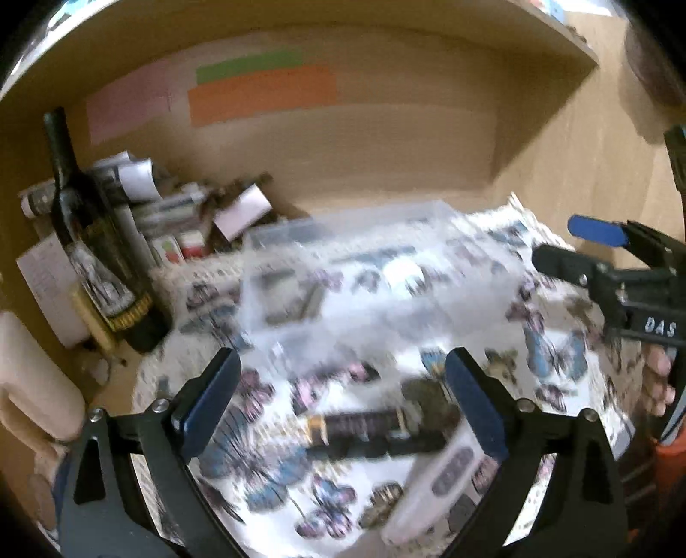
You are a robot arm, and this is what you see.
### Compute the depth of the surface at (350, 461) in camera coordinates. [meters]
Somewhere near 0.163 metres.

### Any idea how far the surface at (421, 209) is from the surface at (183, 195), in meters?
0.300 metres or so.

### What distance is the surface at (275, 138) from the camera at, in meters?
Its depth is about 0.328 metres.

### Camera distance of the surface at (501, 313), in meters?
The camera is 0.259 metres from the surface at (501, 313).

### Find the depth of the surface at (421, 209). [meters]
Somewhere near 0.335 metres.

